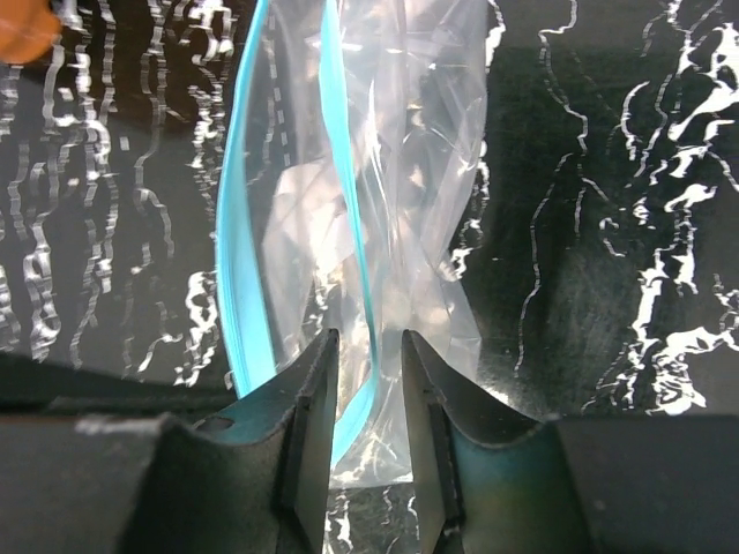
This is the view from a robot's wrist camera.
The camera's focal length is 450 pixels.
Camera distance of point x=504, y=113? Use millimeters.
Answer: 258
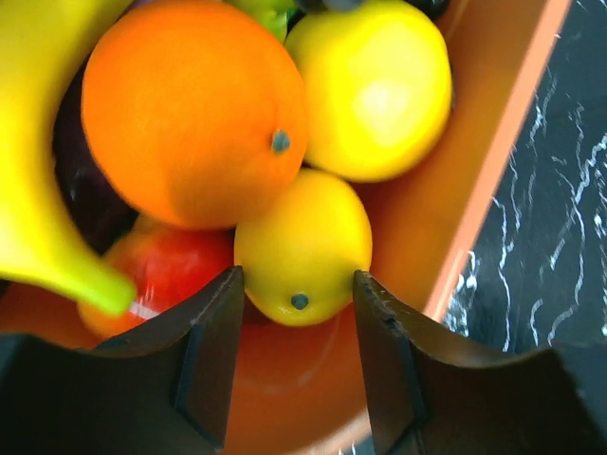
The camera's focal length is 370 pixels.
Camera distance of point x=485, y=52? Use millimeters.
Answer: 148
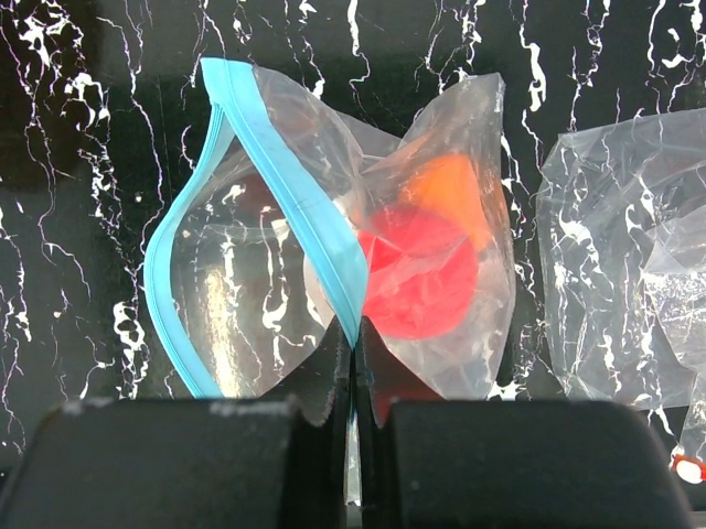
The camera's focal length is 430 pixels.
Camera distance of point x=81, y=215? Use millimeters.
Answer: 361
